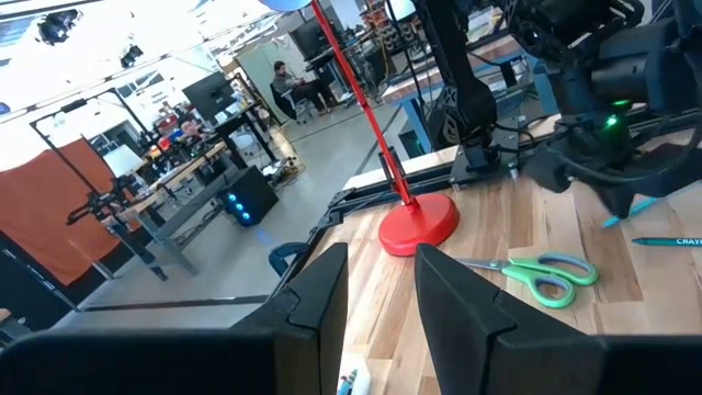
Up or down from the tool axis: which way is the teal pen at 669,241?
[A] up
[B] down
[B] down
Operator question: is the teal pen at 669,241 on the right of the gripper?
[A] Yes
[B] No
[A] Yes
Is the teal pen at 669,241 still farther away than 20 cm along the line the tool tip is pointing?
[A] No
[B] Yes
[B] Yes
